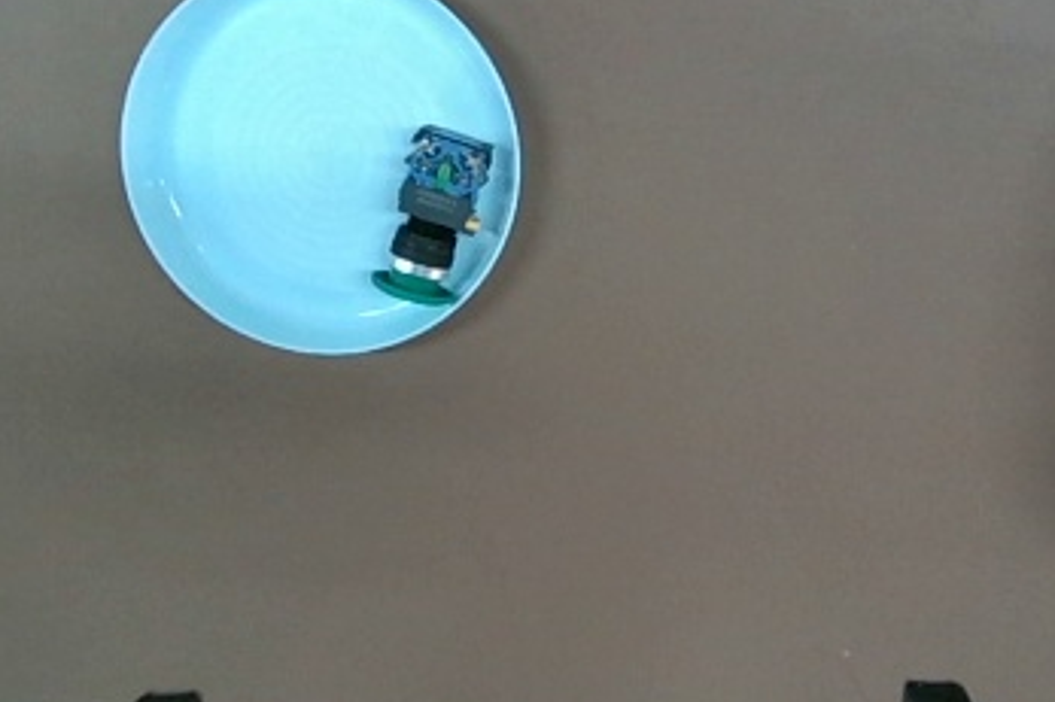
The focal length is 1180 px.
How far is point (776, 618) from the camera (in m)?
0.602
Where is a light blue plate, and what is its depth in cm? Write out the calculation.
Pixel: (278, 98)
Edge pixels: (175, 9), (465, 299)
Size in the image = sqrt((465 - 175)**2 + (299 - 9)**2) = 410 px
Physical size ~ 18.4 cm
Depth = focal length * physical size / size in the image = 1180 * 18.4 / 410 = 53.0 cm
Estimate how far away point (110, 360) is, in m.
0.580
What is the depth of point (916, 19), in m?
0.533
